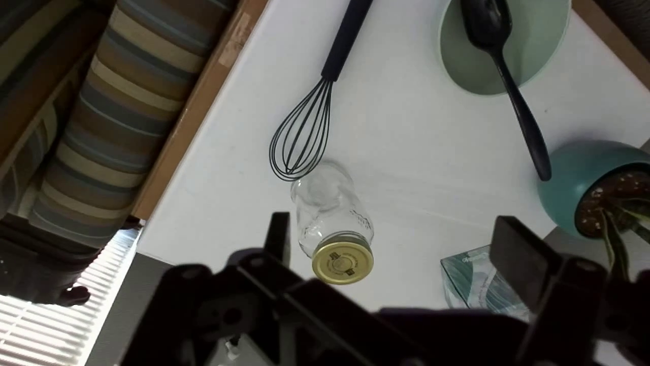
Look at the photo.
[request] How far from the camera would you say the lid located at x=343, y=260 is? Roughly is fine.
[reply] 389 millimeters
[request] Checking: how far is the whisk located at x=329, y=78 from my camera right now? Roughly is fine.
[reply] 452 millimeters
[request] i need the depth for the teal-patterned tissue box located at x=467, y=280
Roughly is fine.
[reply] 611 millimeters
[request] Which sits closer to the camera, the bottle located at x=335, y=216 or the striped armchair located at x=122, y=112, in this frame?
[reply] The bottle
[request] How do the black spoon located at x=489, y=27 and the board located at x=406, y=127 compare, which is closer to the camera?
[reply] The black spoon
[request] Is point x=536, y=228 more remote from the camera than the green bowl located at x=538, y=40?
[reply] Yes
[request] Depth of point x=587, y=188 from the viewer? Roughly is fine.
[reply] 507 millimeters
